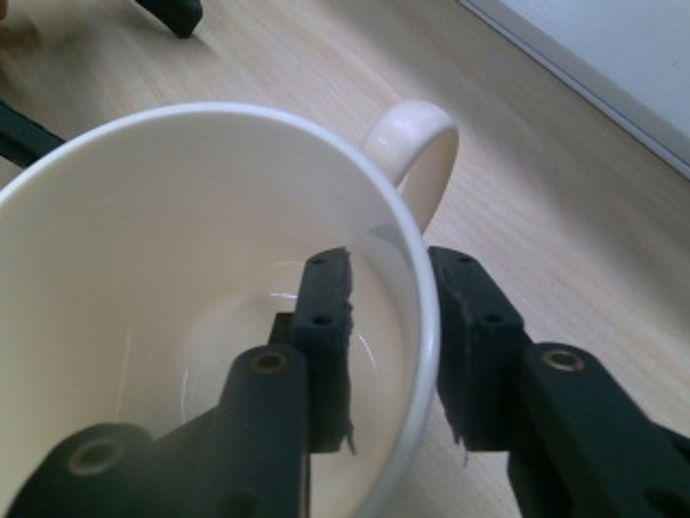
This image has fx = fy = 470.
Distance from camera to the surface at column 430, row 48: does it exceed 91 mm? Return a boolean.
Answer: True
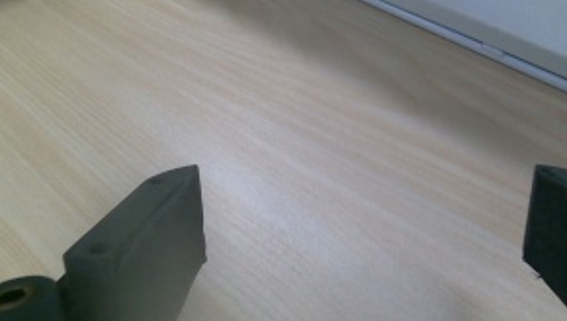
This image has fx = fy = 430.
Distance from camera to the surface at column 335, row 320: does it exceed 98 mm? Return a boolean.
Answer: True
